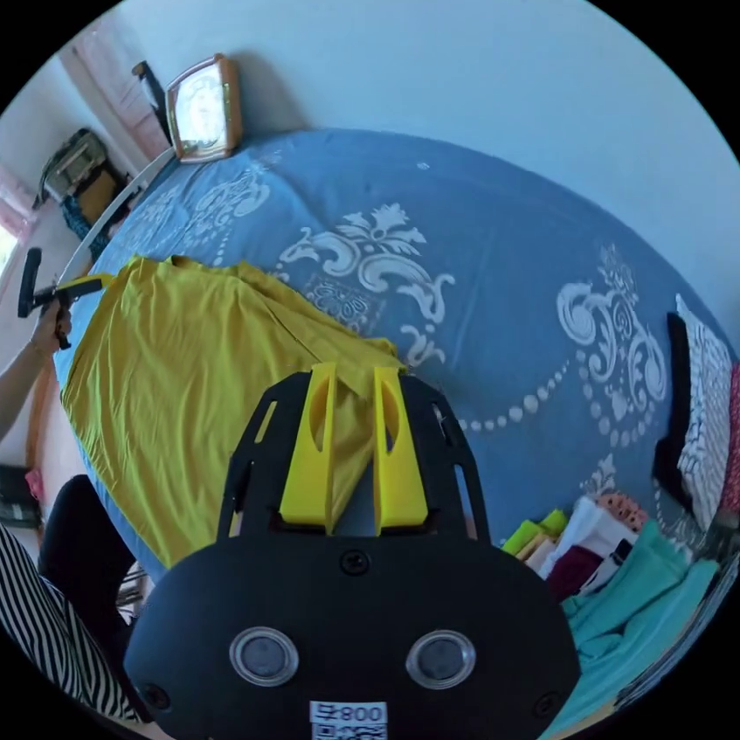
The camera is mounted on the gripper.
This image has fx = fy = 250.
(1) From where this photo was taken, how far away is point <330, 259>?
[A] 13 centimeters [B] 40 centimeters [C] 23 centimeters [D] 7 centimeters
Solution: B
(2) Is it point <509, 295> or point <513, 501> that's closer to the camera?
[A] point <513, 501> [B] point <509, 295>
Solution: A
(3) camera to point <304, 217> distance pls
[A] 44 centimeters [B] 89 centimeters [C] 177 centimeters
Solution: A
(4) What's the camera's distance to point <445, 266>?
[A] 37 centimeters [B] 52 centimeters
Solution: A
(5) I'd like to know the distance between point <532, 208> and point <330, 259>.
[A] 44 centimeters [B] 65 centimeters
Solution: A
